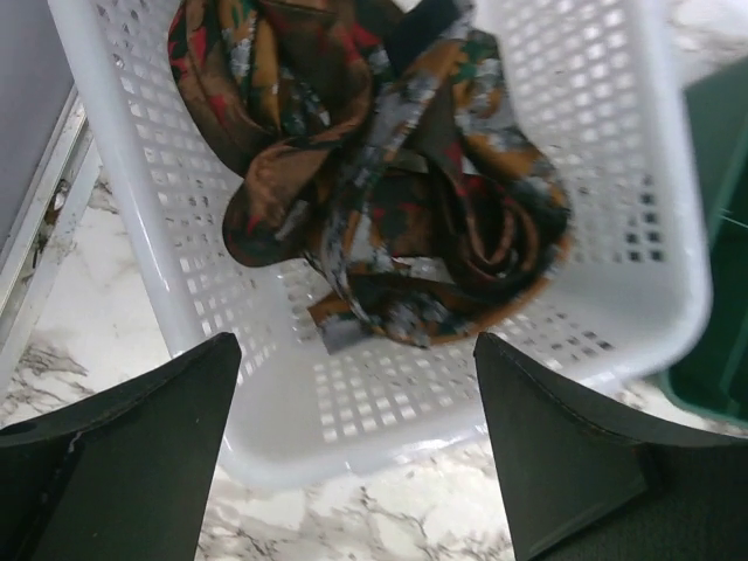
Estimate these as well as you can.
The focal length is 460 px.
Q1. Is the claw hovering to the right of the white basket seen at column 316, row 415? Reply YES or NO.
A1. YES

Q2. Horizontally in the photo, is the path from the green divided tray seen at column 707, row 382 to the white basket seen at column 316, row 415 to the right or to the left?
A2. left

